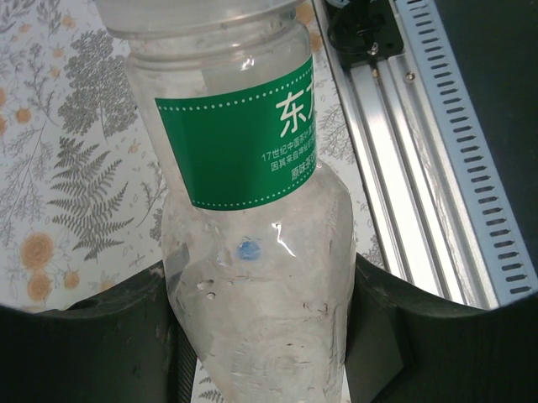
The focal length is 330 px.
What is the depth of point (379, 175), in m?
0.342
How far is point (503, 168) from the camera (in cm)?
32.8
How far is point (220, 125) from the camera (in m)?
0.062
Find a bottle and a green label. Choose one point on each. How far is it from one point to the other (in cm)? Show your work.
Bottle: at (258, 247), depth: about 7.8 cm
Green label: at (244, 144), depth: about 6.4 cm
Gap across the image: about 2.2 cm
Depth gap = 7.8 - 6.4 = 1.4 cm
Straight-line distance = sqrt(gap across the image^2 + depth gap^2) = sqrt(2.2^2 + 1.4^2) = 2.6 cm
